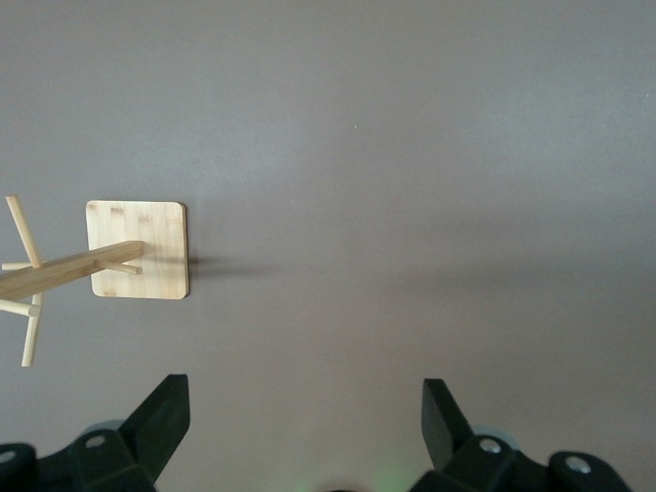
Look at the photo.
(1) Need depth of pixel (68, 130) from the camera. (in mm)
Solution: 630 millimetres.
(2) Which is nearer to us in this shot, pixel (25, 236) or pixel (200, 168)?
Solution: Pixel (25, 236).
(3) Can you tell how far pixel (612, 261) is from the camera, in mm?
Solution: 626 millimetres.
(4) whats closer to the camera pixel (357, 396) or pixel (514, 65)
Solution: Pixel (514, 65).
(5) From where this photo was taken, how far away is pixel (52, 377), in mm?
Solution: 701 millimetres.
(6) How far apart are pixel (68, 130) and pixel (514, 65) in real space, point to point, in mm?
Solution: 700 millimetres.
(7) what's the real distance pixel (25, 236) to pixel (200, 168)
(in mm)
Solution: 269 millimetres.
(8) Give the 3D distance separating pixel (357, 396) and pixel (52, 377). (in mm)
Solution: 541 millimetres.
